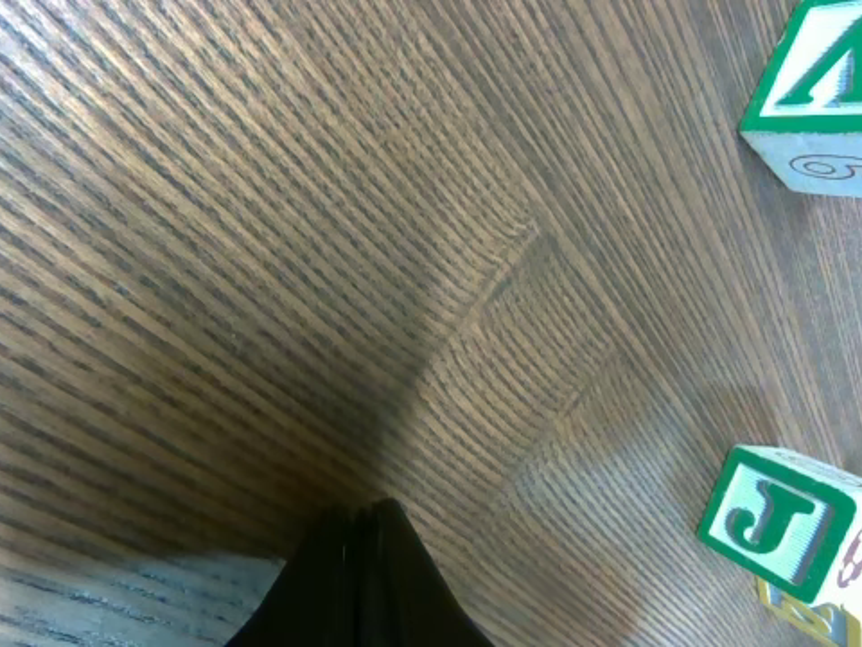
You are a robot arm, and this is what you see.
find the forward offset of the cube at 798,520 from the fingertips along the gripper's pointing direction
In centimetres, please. about 3.7cm
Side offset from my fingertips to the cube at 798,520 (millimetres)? right by 109mm
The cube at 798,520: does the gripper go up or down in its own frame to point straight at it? down
